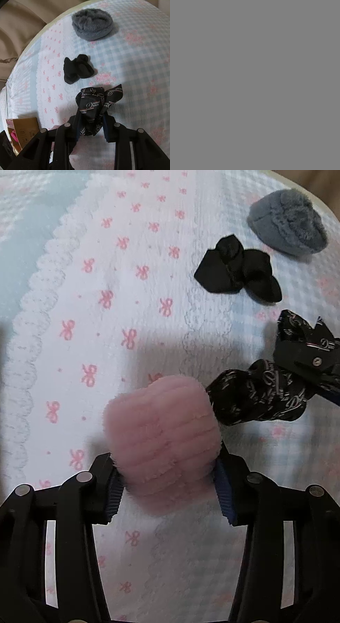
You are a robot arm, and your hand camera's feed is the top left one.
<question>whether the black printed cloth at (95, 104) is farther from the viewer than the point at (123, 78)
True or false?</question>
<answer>False</answer>
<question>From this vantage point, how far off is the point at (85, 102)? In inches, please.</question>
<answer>Approx. 3.8 in</answer>
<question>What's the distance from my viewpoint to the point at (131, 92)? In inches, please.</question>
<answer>Approx. 4.7 in</answer>
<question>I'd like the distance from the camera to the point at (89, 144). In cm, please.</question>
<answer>Approx. 13.8 cm</answer>
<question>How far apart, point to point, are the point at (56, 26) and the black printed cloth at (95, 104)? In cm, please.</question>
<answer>Approx. 37.3 cm</answer>
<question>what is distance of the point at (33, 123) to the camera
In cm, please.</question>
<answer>Approx. 21.9 cm</answer>
